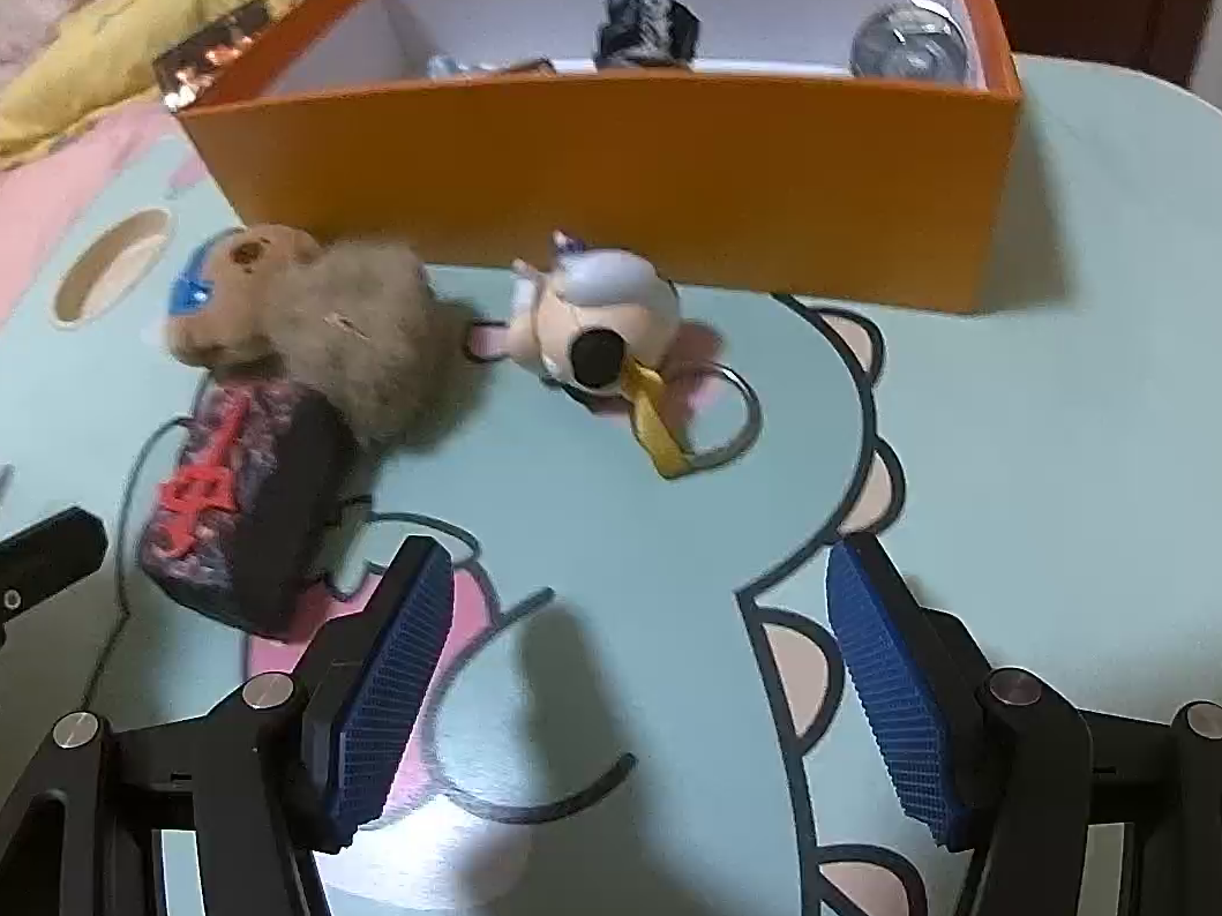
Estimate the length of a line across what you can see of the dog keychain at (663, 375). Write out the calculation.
Physical size ~ 7.1 cm
Edges: (518, 261), (752, 445)
Size in pixels = sqrt((752 - 518)**2 + (445 - 261)**2) = 298 px
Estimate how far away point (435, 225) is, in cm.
19.7
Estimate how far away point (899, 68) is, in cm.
18.0
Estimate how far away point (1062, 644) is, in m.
0.12
